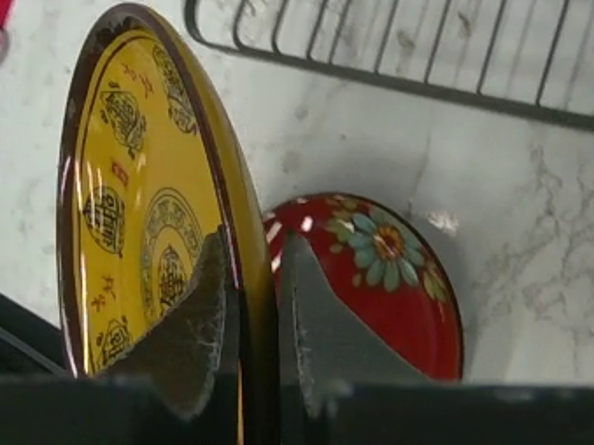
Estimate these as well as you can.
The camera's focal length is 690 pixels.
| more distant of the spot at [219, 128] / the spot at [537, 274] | The spot at [537, 274]. |
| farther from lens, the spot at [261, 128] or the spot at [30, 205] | The spot at [30, 205]. |
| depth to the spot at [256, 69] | 0.445 m. |
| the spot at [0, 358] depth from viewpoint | 0.535 m. |
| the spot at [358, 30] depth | 0.410 m. |
